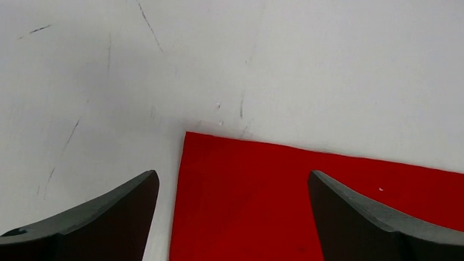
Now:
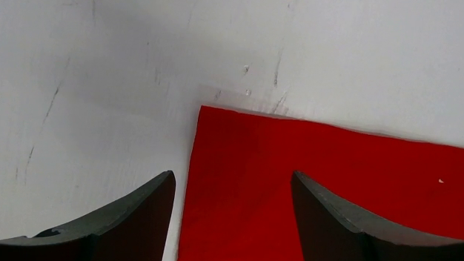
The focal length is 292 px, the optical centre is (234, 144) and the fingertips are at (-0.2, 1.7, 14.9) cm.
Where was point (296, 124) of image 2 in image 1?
[261, 145]
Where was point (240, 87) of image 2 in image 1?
[215, 119]
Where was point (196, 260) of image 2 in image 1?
out of view
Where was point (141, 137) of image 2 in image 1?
[140, 158]
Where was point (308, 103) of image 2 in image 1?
[267, 130]
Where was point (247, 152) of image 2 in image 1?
[223, 168]
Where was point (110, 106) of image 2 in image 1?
[117, 135]
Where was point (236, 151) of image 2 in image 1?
[215, 167]
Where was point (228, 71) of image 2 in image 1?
[205, 107]
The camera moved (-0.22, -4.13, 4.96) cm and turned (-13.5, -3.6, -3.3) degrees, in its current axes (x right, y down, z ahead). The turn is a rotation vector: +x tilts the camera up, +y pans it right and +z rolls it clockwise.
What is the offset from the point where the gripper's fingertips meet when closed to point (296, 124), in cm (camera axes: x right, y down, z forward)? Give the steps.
Match in image 1: (261, 145)
Lens distortion: small
Without the rotation = (261, 145) rotated by (13.5, 3.6, 3.3) degrees = (283, 77)
Disparity in y = 77 − 124 = -47 px
Pixels from centre = 77 − 144 = -67 px
Depth = (focal length × move down − pixels from centre × move ahead) / disparity = (292 × (-4.13) − (-67) × 4.96) / (-47) = (-1205.96 − (-332.32)) / (-47) = -873.64 / (-47) = 18.6 cm
Right of the camera = (x − centre x) × depth / focal length = (296 − 234) × 18.6 / 292 = 3.9 cm
Down from the camera = (y − centre y) × depth / focal length = (124 − 144) × 18.6 / 292 = -1.3 cm
Offset = (right, down, depth) − fingertips = (3.9, -1.3, 18.6) − (-0.2, 1.7, 14.9) = (4.1, -3.0, 3.7) cm
Between the fingers? no
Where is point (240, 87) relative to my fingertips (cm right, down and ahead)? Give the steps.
Match in image 1: (215, 119)
Lens distortion: small
Without the rotation = (215, 119) rotated by (13.5, 3.6, 3.3) degrees = (237, 46)
Disparity in y = 46 − 87 = -41 px
Pixels from centre = 46 − 144 = -98 px
Depth = (focal length × move down − pixels from centre × move ahead) / disparity = (292 × (-4.13) − (-98) × 4.96) / (-41) = (-1205.96 − (-486.08)) / (-41) = -719.88 / (-41) = 17.6 cm
Right of the camera = (x − centre x) × depth / focal length = (240 − 234) × 17.6 / 292 = 0.4 cm
Down from the camera = (y − centre y) × depth / focal length = (87 − 144) × 17.6 / 292 = -3.4 cm
Offset = (right, down, depth) − fingertips = (0.4, -3.4, 17.6) − (-0.2, 1.7, 14.9) = (0.6, -5.1, 2.7) cm
Between the fingers? no
